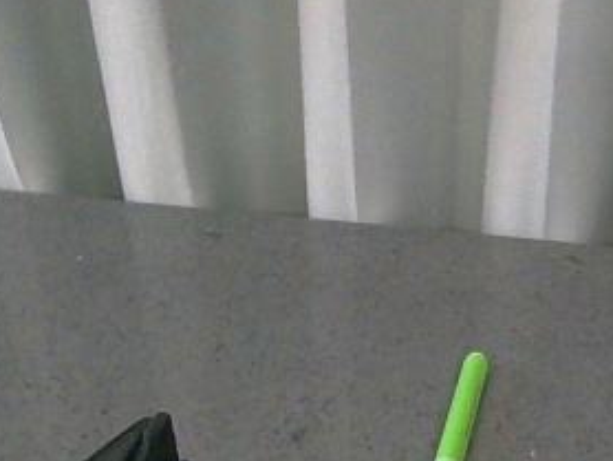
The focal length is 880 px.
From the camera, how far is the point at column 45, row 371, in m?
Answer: Approx. 0.565 m
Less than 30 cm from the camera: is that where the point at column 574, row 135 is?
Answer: No
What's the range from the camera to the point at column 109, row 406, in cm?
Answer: Approx. 53.2 cm
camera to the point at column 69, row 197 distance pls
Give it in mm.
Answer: Approx. 785 mm
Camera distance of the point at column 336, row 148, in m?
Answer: Approx. 0.688 m
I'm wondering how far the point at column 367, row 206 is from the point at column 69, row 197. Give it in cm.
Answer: Approx. 25.8 cm
